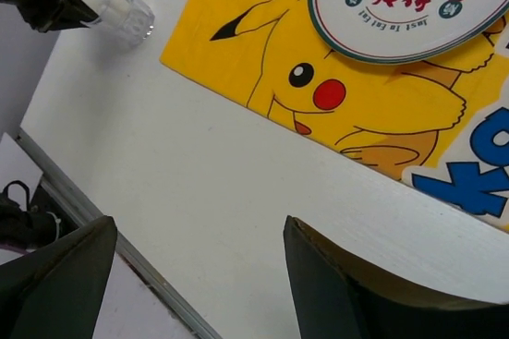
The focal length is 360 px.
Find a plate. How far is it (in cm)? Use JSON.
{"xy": [383, 10], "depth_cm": 36.9}
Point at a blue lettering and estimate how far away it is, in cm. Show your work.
Pixel: (469, 188)
Edge pixels: (455, 204), (465, 163)
Span in the image = sqrt((465 - 455)^2 + (204 - 163)^2) = 42 px
True span ≈ 3.7 cm
Depth = focal length * true span / span in the image = 360 * 3.7 / 42 = 31.7 cm
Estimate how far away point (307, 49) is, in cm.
41.5
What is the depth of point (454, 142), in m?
0.32
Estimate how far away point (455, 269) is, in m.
0.31
